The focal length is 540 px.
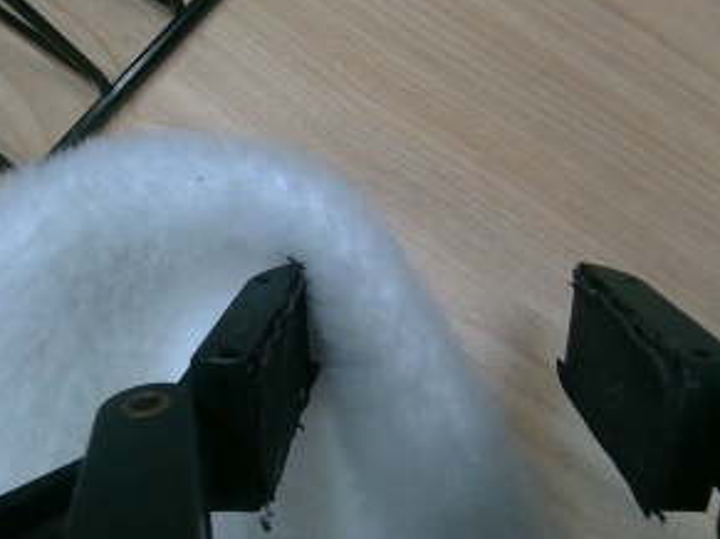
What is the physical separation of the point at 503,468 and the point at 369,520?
0.031 meters

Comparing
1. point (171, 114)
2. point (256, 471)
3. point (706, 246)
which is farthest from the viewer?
point (171, 114)

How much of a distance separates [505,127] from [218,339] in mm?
98

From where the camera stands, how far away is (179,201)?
11.6 centimetres

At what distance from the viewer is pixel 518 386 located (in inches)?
4.82

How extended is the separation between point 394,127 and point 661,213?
0.071 metres

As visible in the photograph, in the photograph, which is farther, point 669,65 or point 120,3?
point 120,3

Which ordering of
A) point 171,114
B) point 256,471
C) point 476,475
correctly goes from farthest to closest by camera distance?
point 171,114 → point 476,475 → point 256,471

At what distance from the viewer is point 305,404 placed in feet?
0.331

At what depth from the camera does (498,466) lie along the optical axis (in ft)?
0.351

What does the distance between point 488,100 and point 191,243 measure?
0.084 m

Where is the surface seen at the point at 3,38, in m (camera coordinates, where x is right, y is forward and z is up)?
(-0.103, 0.161, 0.067)

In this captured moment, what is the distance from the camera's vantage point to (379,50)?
0.148 meters

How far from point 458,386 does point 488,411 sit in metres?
0.021

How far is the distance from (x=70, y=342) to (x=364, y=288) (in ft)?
0.200

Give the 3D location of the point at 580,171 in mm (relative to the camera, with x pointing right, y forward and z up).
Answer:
(57, 134, 25)

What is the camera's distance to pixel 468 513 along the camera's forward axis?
0.313 ft

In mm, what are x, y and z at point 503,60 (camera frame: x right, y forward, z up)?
(39, 144, 57)

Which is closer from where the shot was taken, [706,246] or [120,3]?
[706,246]

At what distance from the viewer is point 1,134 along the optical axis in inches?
6.00

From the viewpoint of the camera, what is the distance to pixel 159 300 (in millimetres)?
117

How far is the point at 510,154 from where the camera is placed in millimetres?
137
